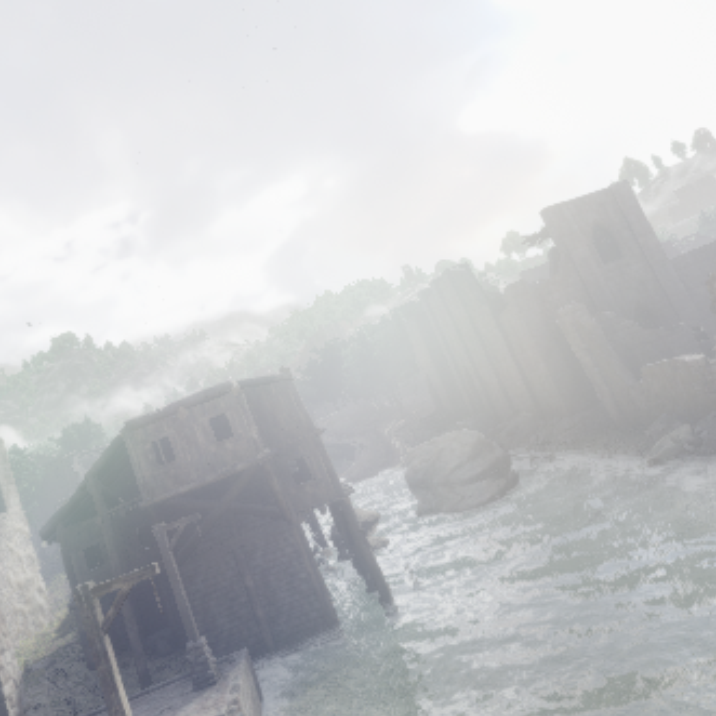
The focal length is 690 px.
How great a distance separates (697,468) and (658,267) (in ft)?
66.4

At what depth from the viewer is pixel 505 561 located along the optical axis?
31.5 metres

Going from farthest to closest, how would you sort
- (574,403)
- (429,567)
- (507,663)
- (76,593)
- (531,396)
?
(531,396) > (574,403) > (429,567) > (507,663) > (76,593)

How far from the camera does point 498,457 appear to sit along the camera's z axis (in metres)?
46.2

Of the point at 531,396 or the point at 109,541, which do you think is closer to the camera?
the point at 109,541

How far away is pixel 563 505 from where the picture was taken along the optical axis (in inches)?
1427

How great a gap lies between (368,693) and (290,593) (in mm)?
6621

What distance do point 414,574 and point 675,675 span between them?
1532 centimetres

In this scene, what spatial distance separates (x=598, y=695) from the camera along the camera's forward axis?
18.6 m

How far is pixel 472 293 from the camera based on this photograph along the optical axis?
54776mm

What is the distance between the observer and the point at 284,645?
27.9m

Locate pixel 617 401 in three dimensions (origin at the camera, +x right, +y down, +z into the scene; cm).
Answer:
(1403, 209, 4192)

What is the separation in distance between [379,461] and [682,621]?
52.3 meters

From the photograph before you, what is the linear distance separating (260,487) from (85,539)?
834 centimetres

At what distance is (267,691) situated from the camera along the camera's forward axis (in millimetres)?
24636

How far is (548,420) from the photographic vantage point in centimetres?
5006

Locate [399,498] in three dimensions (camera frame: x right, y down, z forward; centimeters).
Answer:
(248, 982, 5285)

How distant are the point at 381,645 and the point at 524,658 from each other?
6050mm

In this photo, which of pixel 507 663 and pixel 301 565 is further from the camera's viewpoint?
pixel 301 565

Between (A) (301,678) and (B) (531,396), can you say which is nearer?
(A) (301,678)

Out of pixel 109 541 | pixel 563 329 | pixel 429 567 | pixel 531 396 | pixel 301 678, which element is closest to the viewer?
pixel 301 678

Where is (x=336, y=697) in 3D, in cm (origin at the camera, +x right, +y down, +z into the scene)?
(-90, 1009, 2272)

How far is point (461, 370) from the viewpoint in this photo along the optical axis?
65439mm
